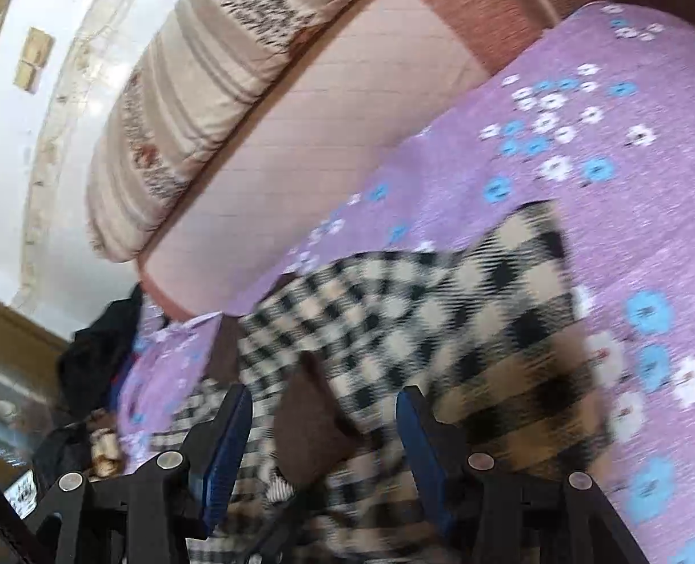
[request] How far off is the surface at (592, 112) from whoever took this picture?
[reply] From where the picture was taken, the surface at (592, 112) is about 19.3 cm away.
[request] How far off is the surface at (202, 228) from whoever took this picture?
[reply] From where the picture was taken, the surface at (202, 228) is about 49.8 cm away.
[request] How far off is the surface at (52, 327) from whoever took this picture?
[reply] From where the picture was taken, the surface at (52, 327) is about 106.3 cm away.
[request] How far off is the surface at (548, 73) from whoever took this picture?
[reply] From where the picture was taken, the surface at (548, 73) is about 25.0 cm away.
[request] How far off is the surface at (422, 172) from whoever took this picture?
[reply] From where the picture was taken, the surface at (422, 172) is about 31.9 cm away.
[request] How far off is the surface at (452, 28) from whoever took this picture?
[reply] From where the picture was taken, the surface at (452, 28) is about 30.4 cm away.
